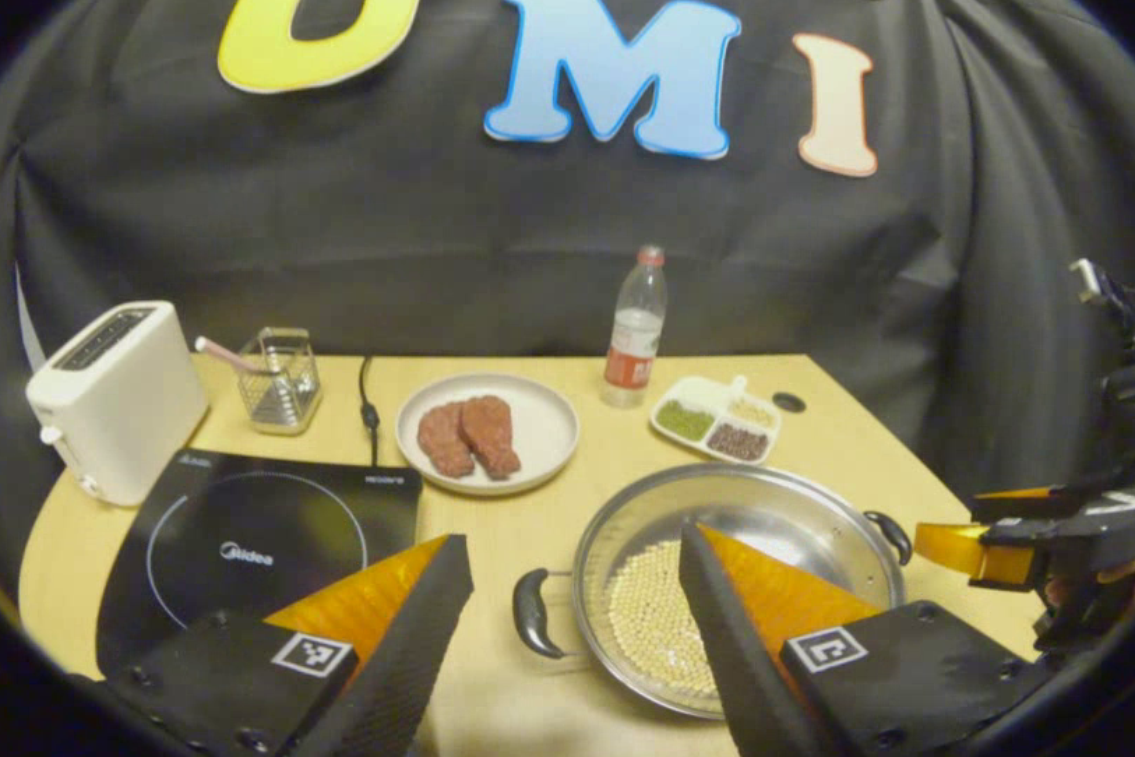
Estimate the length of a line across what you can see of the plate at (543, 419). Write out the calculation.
Real size ≈ 21.4 cm
Edge pixels: (397, 434), (578, 434)
Size in pixels = 578 − 397 = 181 px
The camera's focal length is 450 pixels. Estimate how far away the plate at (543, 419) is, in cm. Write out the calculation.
Depth = focal length × real size ÷ size in pixels = 450 × 21.4 ÷ 181 = 53.2 cm
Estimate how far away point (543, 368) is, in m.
0.669
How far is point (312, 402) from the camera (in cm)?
49.6
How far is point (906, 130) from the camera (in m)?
0.564
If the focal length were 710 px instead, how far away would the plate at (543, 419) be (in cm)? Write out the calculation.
Depth = focal length × real size ÷ size in pixels = 710 × 21.4 ÷ 181 = 83.9 cm
